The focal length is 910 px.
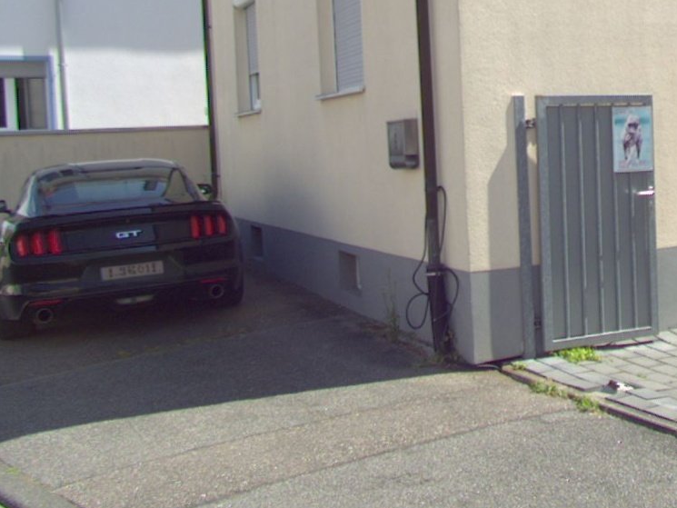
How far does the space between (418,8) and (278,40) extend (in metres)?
3.50

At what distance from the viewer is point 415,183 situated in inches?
245

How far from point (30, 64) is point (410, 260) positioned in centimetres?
1223

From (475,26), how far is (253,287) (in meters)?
4.60

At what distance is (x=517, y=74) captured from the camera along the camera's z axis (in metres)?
5.50

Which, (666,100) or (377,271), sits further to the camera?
(377,271)

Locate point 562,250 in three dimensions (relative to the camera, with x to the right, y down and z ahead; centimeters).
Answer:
(140, -1, 561)

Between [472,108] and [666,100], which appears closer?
[472,108]

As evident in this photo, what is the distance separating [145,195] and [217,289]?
919 millimetres

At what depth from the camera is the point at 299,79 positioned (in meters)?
8.64

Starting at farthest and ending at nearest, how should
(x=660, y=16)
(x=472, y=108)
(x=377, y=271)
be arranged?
(x=377, y=271)
(x=660, y=16)
(x=472, y=108)

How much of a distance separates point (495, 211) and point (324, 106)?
2.97 metres

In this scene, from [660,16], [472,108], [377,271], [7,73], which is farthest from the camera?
[7,73]

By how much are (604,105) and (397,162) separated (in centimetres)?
161

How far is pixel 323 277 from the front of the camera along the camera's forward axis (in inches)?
332

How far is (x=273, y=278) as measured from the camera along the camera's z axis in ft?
32.1

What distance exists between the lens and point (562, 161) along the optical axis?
5.53 metres

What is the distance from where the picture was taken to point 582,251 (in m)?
5.66

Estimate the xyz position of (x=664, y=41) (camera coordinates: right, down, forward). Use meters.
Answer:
(2.21, -1.41, 5.85)

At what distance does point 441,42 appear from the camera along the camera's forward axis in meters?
5.63

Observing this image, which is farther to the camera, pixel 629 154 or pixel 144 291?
pixel 144 291

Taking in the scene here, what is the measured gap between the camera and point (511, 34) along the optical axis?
5456 mm

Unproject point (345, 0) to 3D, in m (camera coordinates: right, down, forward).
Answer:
(0.06, -2.08, 7.71)
